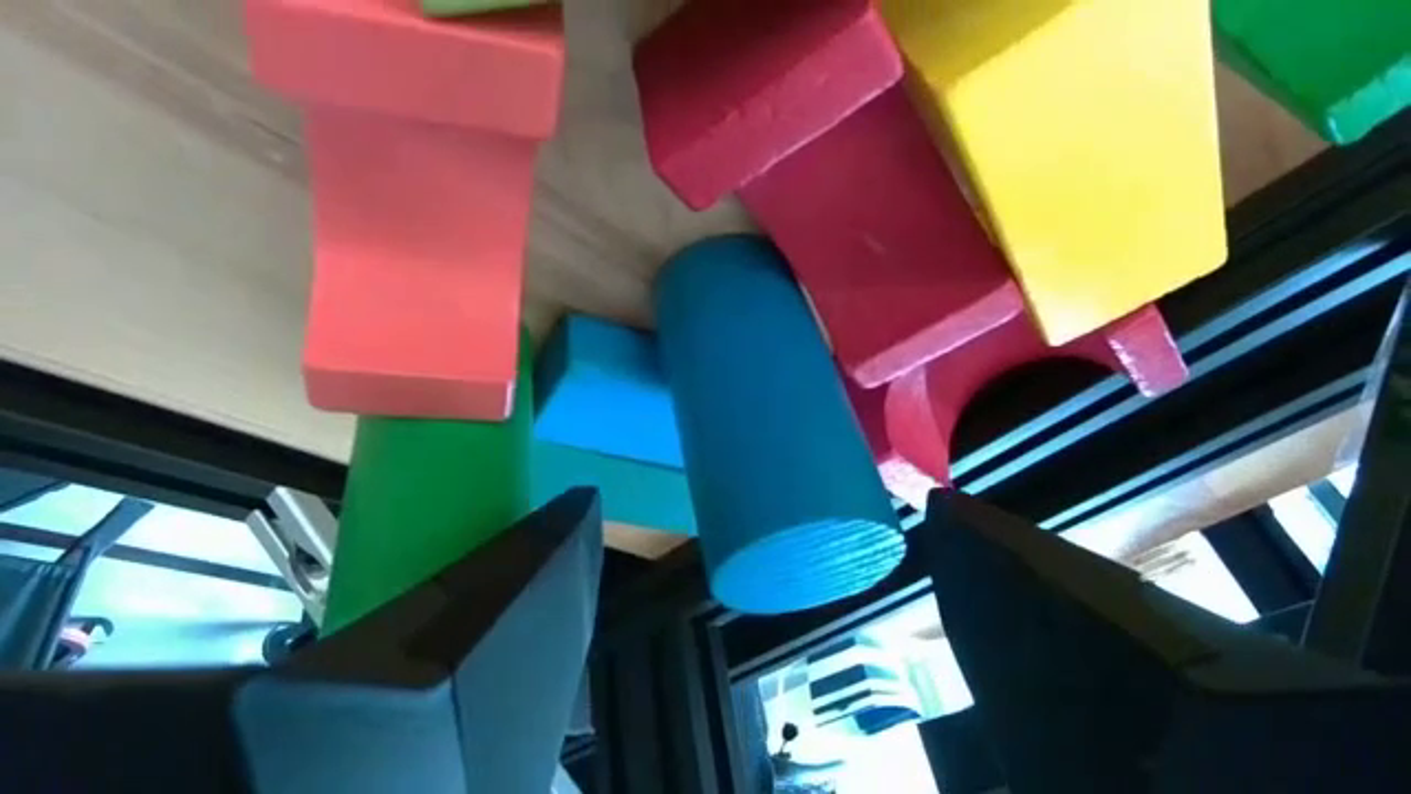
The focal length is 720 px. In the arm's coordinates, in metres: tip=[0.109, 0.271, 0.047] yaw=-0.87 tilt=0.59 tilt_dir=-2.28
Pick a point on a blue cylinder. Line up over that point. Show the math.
Blue cylinder: pixel (774, 431)
Going straight down, the gripper lands at: (773, 517)
Offset right in the picture ≈ 0.000 m
Offset up in the picture ≈ 0.012 m
Picture right, in the arm's axes = (cos(yaw), sin(yaw)) = (cos(-0.87), sin(-0.87)) = (0.645, -0.764)
Picture up, in the arm's axes = (-sin(yaw), cos(yaw)) = (0.764, 0.645)
Move = offset right × picture right + offset up × picture up = 0.000 × (0.645, -0.764) + 0.012 × (0.764, 0.645) = (0.009, 0.008) m
Goal = tip + move = (0.109, 0.271) + (0.009, 0.008) = (0.118, 0.279) m
Length of the move = √(0.009² + 0.008²) = 0.012 m
Lined up already (within 0.02 m)? 0.012 < 0.02, so yes
